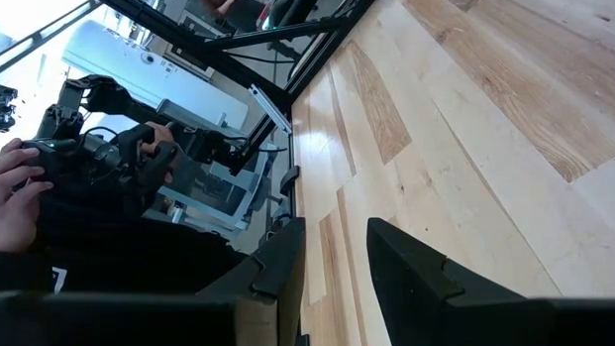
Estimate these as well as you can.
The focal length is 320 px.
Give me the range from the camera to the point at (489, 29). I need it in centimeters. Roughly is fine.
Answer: 35
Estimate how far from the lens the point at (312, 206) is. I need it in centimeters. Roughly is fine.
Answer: 50
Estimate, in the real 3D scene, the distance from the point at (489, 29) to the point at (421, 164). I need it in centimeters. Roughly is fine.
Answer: 17
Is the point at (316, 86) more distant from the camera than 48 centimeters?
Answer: Yes.
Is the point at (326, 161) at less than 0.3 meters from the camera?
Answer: No.
